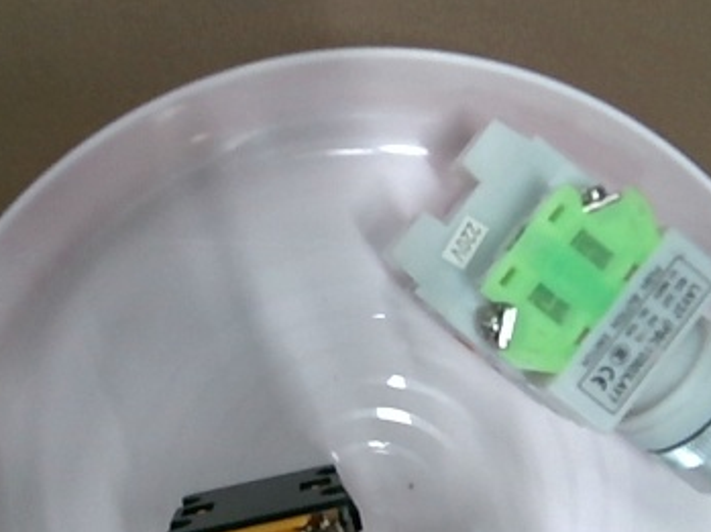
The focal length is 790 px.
The surface at (155,239) is how far from the camera? Give it in centimeters. A rough figure will do. Leave out the unit.

15

Please report the distance between the lens and the plate at pixel (129,331). Give it in centimeters. A rough figure will do. Leave out the unit.

15

Tell me the distance from the camera to the surface at (92,68). Give it in centimeters. A rough figure will do. Leave out the unit.

16

So how far away from us is the surface at (687,274) in this picture? Give it in centimeters. A rough figure will do. Leave out the unit.

14

For the surface at (561,35) and the surface at (255,526), whose distance to the camera is larger?

surface at (561,35)

How far does the camera sit from the surface at (693,465)? Give it in centimeters. A rough figure will do. Leave out the unit.

15

Find the distance between the surface at (329,475) and the camera. Give it in centimeters. A rough figure will do. Leave out the unit.

15

